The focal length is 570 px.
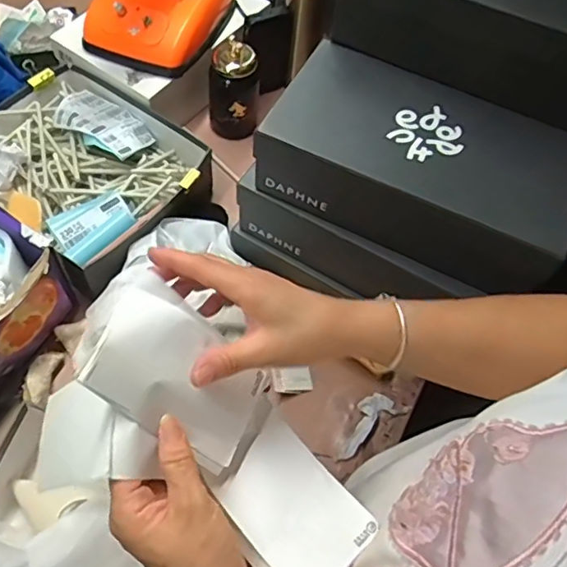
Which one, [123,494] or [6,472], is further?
[6,472]

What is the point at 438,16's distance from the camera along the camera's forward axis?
0.53 meters

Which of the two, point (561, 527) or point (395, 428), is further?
point (395, 428)

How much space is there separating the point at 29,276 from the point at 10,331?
0.238 ft

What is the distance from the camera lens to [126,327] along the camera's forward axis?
358 mm

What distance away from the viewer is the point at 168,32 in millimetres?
790

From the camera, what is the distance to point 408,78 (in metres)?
0.60

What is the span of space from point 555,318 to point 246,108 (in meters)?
0.60

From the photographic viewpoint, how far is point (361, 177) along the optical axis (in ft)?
1.77

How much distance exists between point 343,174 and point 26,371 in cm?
45.1

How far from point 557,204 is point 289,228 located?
269 millimetres

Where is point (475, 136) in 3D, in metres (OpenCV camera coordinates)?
(0.182, -0.142, 0.562)

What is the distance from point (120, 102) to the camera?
2.774 ft

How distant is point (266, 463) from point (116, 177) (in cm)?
53.5

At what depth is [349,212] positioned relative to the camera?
591mm

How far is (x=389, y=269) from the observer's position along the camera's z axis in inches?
24.40

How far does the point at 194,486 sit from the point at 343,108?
0.39 metres

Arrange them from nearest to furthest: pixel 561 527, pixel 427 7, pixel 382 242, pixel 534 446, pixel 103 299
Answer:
pixel 561 527 → pixel 534 446 → pixel 427 7 → pixel 382 242 → pixel 103 299

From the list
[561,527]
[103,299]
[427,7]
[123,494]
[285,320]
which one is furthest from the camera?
[103,299]

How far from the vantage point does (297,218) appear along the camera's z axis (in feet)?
2.10

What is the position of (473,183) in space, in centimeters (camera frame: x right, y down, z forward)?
(17.2, -9.3, 54.0)

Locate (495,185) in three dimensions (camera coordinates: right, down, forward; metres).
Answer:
(0.190, -0.091, 0.540)

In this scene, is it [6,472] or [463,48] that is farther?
[6,472]
